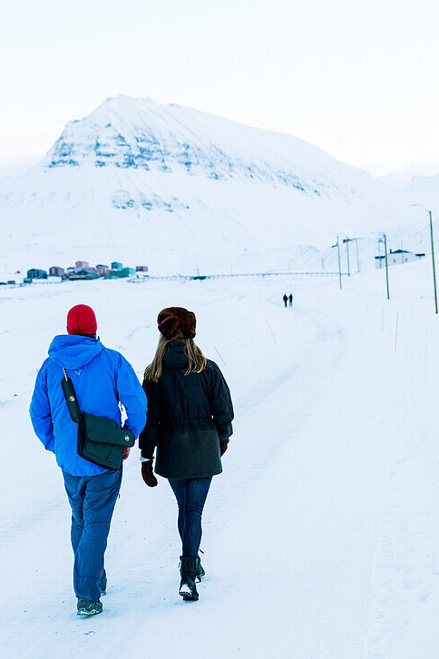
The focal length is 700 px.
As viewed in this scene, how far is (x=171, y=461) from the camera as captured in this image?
4958mm

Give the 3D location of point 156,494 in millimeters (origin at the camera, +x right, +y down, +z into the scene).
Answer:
(-727, 1898, 7951)

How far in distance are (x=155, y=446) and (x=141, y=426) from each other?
346mm

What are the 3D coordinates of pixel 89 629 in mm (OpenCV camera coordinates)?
(-880, 2028, 4573)

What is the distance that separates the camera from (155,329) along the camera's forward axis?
30.4 metres

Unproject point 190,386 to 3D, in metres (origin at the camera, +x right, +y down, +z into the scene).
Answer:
(-0.21, 0.41, 5.04)

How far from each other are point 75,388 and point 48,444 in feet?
1.70

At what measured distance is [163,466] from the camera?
498 centimetres

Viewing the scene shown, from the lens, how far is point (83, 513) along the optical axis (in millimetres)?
4823

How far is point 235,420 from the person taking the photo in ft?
38.4

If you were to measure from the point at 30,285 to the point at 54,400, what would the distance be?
73.9m

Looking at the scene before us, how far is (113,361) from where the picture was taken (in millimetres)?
4850

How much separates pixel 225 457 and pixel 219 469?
4.29m

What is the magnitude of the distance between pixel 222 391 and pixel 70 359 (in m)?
1.13

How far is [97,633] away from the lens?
178 inches

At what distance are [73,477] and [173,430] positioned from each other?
79 cm

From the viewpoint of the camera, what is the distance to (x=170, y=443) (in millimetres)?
4984

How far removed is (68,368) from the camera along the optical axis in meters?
4.74
